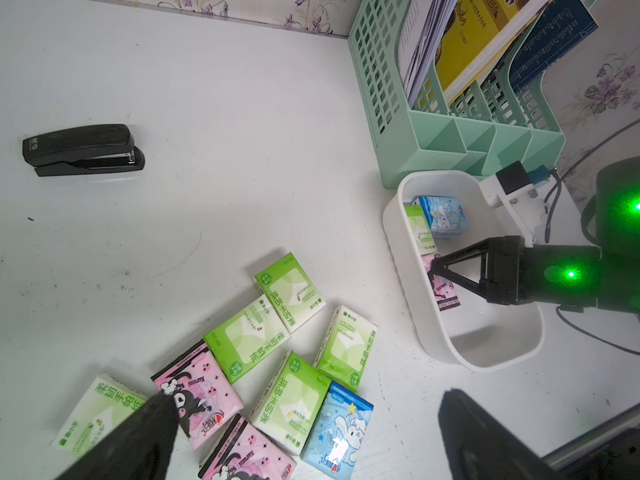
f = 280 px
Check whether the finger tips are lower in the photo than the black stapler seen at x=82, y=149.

Yes.

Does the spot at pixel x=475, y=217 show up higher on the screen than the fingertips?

Yes.

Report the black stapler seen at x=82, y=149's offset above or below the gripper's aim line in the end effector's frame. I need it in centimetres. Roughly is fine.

Up by 4 centimetres.

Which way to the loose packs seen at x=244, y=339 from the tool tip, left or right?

Left.

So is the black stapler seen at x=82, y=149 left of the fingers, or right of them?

Left.

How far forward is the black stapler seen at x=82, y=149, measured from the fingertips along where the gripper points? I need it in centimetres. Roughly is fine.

25 centimetres.

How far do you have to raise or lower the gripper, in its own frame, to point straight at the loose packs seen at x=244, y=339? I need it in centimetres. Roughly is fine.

Down by 12 centimetres.

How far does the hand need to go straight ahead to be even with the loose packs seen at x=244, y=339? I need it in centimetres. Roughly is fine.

15 centimetres.

